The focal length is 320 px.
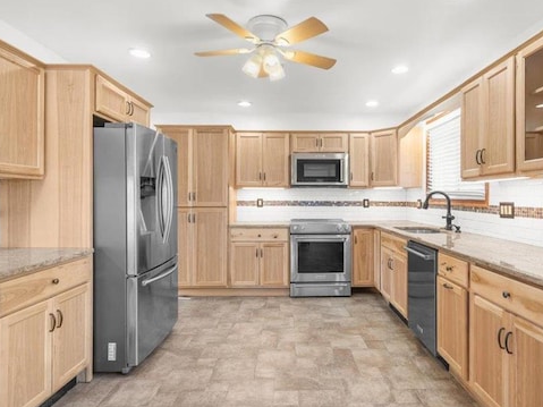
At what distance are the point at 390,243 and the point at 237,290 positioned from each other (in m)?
2.07

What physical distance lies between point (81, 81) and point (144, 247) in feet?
4.07

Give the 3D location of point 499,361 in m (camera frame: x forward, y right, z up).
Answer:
(1.59, 1.19, -0.82)

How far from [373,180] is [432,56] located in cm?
199

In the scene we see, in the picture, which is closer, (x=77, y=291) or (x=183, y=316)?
(x=77, y=291)

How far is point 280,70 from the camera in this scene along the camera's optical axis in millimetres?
2483

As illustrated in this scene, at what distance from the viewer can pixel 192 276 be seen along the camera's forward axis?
14.0 feet

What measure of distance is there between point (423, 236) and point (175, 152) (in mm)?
2394

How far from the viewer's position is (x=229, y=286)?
4259mm

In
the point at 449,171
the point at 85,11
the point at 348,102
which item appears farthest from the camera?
the point at 348,102

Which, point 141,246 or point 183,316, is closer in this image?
point 141,246

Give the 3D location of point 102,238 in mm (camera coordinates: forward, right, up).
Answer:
(2420, -1190, -248)

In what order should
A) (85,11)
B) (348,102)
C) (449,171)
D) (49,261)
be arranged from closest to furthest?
(49,261) → (85,11) → (449,171) → (348,102)

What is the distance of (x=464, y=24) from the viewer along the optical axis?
2220mm

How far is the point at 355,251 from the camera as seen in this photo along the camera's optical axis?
4181mm

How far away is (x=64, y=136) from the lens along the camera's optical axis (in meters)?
2.35

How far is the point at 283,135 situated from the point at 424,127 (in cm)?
190

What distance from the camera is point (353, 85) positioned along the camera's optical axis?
3.55 meters

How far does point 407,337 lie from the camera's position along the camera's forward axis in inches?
113

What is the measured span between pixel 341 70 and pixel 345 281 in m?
2.54

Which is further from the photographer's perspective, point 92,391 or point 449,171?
point 449,171

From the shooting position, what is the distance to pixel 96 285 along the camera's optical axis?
2.43 metres

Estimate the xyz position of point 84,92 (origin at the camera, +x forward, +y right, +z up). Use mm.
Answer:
(2327, -1270, 764)
